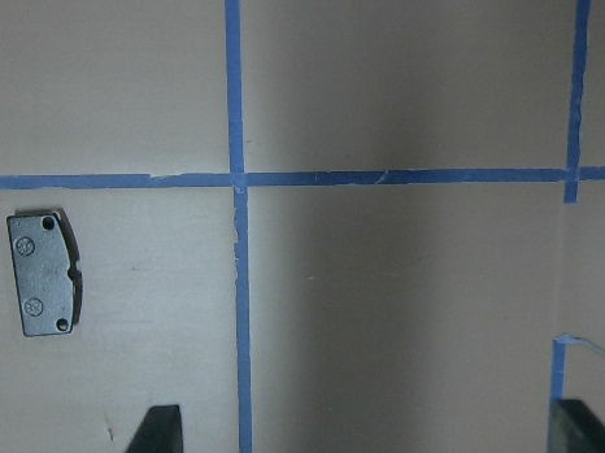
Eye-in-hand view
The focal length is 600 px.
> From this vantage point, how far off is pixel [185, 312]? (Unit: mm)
452 millimetres
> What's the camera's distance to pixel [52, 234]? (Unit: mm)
429 millimetres
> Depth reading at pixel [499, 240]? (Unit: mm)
443 millimetres
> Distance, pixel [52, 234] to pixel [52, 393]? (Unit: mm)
126 millimetres
